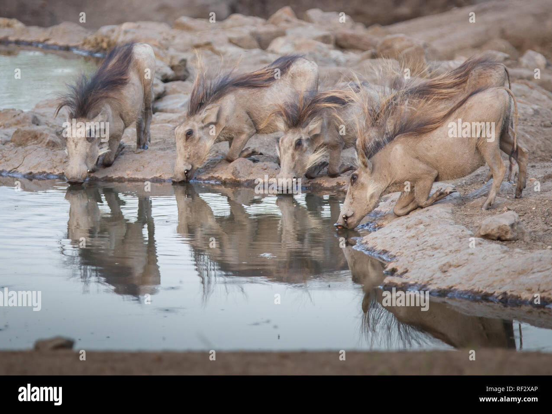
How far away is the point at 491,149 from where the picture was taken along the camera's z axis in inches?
237

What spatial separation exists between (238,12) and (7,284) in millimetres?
26081

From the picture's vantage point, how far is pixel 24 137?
10.5 m

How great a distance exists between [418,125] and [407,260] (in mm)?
1678

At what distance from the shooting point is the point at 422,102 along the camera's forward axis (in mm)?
7210

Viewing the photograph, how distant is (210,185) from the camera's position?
9.19 meters

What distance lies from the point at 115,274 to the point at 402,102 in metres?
3.74

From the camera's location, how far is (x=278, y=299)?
4.64 meters

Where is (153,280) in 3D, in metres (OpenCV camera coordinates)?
(-0.93, 0.56, 5.04)

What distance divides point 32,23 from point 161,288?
26.8m

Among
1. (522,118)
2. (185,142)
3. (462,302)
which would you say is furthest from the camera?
(522,118)

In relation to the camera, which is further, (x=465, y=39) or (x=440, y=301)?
(x=465, y=39)

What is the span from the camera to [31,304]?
4493 mm

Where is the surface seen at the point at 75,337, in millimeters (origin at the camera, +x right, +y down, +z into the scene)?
(-1177, 765, 3902)

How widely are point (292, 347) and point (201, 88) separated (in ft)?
19.8

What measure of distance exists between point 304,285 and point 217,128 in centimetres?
463

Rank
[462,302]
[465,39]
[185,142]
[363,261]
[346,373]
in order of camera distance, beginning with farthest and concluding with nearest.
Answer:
[465,39], [185,142], [363,261], [462,302], [346,373]

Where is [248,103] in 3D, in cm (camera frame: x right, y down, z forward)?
(-38, -146, 934)

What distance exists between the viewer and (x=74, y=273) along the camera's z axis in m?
5.19

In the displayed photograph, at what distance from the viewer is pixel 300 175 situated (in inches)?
335

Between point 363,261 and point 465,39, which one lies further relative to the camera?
point 465,39

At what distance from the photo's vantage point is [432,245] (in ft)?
17.3

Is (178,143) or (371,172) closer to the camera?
(371,172)
